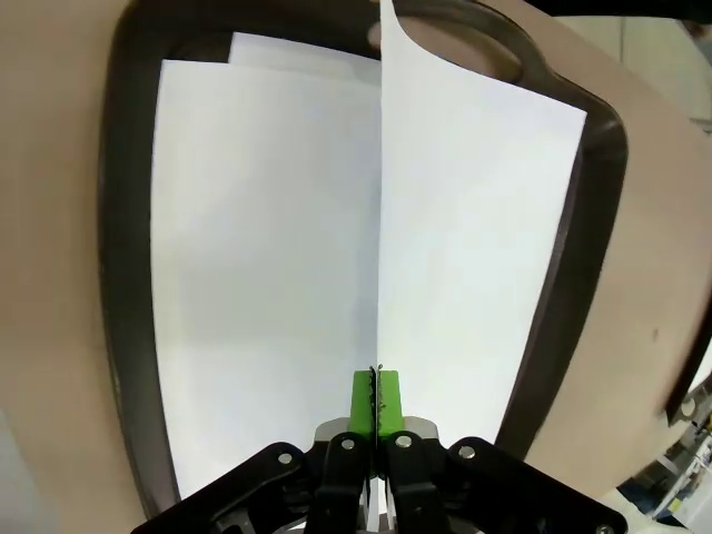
Query: Is the top sheet at 467,223 at a shallower depth than the spot at 316,164? (yes/no)
Result: No
Query: Find the distance between the top sheet at 467,223 and the spot at 692,279. [millimetres] A rough figure will do.
Result: Roughly 420 mm
Query: depth of the spot at 134,57
[millimetres] A rough figure will do.
Result: Roughly 125 mm
Query: How far off is the spot at 531,134 from whoever took this picture? [millimetres] A rough figure will do.
Result: Roughly 212 mm
